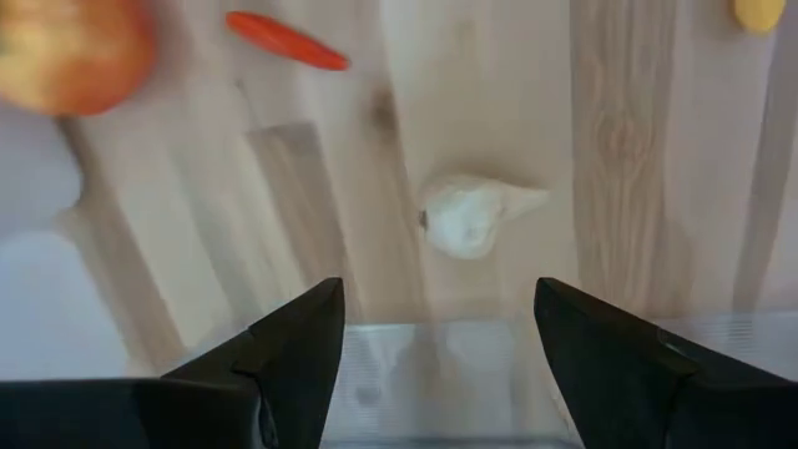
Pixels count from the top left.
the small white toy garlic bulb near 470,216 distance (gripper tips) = 0.086 m
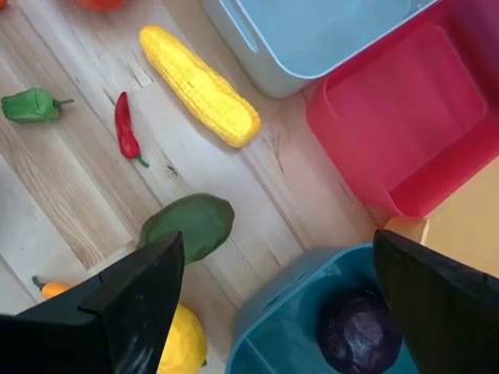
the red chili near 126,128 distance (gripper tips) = 0.202 m
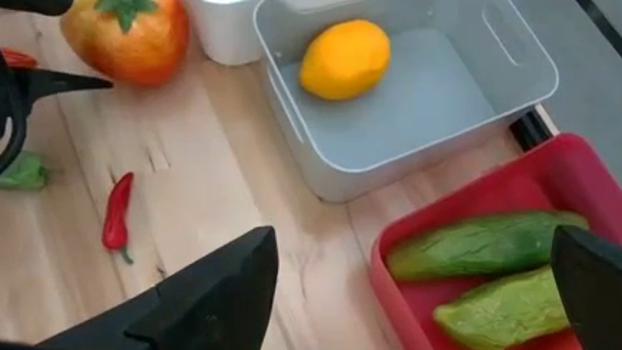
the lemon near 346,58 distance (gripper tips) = 0.257 m
